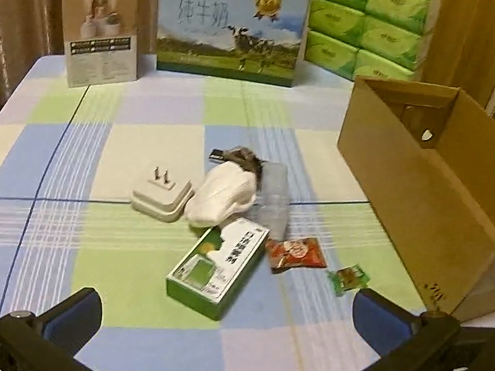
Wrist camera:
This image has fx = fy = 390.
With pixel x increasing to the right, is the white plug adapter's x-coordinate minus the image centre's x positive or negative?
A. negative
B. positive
A

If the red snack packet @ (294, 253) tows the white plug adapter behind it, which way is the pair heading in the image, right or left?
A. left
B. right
B

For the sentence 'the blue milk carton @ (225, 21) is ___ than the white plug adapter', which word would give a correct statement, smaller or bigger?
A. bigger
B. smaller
A

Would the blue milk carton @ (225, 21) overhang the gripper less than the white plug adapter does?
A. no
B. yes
A

